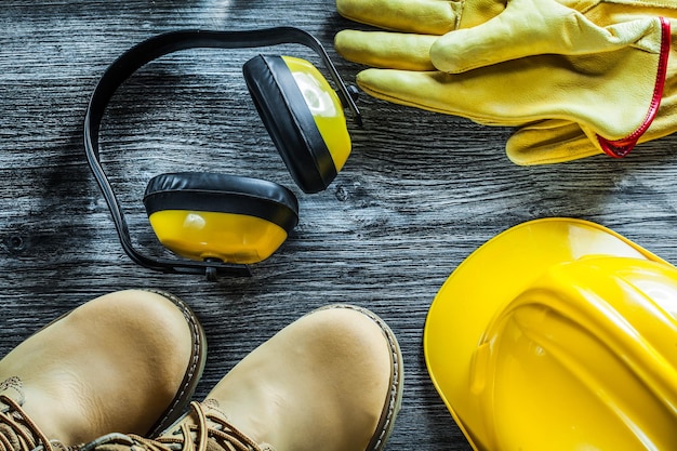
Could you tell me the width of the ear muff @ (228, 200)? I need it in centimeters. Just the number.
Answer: 18.3
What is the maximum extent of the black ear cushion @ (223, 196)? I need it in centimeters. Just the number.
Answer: 9.8
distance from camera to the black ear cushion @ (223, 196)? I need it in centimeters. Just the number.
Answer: 57.0
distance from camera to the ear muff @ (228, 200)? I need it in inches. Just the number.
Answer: 22.5
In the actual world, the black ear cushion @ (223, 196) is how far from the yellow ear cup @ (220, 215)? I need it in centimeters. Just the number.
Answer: 1.3
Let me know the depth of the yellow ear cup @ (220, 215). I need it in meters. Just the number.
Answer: 0.572
